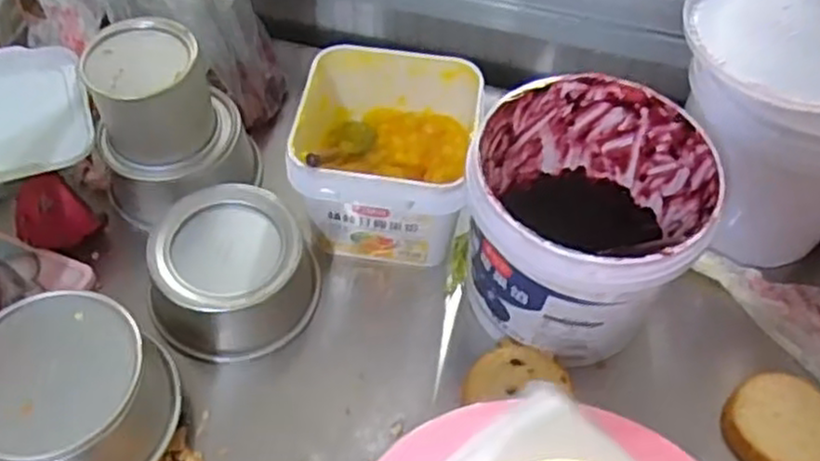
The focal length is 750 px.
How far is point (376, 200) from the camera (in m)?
0.671
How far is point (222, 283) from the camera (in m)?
0.648
